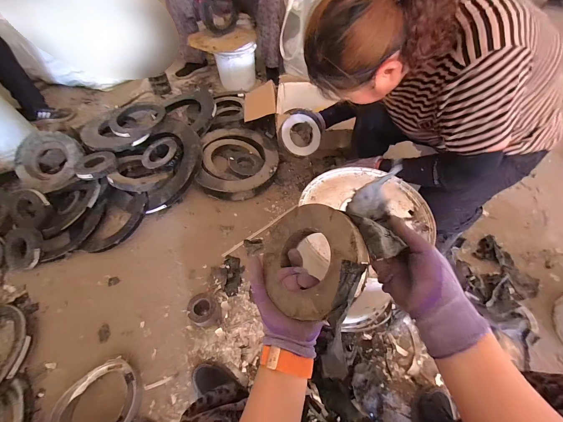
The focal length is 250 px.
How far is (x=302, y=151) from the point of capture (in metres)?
0.867

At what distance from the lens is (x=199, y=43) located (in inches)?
52.62

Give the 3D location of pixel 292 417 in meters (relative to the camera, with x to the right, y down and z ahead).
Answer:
(0.013, 0.226, 0.275)

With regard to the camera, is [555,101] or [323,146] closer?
[555,101]

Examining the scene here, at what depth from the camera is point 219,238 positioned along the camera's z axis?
0.969 meters

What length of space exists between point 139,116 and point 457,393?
4.468 ft

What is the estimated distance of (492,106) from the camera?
1.438 ft

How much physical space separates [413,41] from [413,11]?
42mm

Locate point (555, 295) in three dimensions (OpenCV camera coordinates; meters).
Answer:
(0.867, 0.266, 0.795)

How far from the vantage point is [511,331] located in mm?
754

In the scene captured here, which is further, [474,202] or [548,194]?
[548,194]

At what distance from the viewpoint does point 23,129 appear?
1163mm

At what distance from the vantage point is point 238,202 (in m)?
1.058

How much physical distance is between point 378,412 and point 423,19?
0.864 metres

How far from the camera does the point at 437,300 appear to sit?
0.890 ft

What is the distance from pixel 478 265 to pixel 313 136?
28.77 inches

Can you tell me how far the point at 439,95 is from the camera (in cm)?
47.8

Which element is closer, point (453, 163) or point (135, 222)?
point (453, 163)

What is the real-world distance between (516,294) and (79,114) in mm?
2125

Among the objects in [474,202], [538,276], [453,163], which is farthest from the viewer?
[538,276]

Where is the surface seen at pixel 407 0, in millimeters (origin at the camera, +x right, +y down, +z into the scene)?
(191, -321, 383)

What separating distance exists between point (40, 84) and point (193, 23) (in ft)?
3.533

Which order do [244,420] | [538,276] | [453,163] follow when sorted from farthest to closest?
1. [538,276]
2. [453,163]
3. [244,420]
